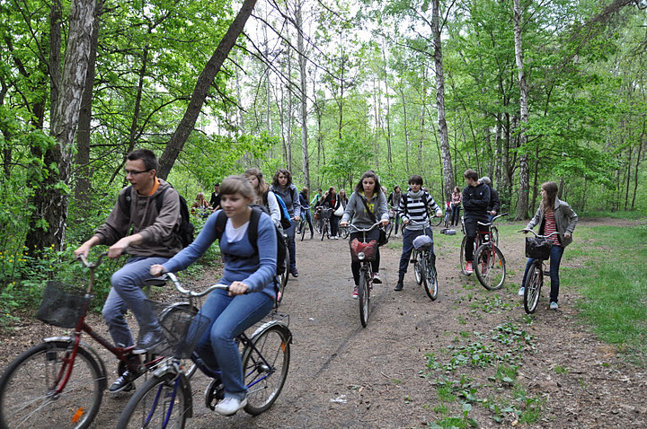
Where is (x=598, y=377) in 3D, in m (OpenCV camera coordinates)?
(2.78, 1.65, 4.09)

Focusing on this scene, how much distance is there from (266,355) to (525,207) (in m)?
20.4

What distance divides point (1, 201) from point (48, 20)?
682cm

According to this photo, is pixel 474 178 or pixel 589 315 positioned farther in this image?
pixel 474 178

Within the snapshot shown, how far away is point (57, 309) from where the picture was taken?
8.54ft

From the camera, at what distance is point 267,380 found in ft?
11.1

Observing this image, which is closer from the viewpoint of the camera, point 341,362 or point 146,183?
point 146,183

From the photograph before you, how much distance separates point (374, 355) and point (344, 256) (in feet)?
23.2

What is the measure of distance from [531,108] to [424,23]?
26.1 feet

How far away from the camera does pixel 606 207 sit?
94.4 ft

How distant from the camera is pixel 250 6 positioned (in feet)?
26.2

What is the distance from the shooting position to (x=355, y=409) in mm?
3578

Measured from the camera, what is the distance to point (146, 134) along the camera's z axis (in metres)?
11.3

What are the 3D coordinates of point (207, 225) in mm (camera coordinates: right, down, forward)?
(-870, 84, 3018)

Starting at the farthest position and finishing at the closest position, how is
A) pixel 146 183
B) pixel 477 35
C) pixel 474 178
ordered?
pixel 477 35
pixel 474 178
pixel 146 183

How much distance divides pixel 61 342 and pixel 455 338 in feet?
14.4

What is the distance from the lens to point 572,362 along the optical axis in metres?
4.49

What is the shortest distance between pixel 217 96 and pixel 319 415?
33.5 ft

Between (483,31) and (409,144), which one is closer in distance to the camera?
(483,31)

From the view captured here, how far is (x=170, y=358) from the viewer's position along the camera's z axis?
243 cm

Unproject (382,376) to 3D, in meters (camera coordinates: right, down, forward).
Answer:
(0.62, 1.71, 4.24)

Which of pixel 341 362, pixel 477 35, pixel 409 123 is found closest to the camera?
pixel 341 362

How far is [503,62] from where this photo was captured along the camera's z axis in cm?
2200
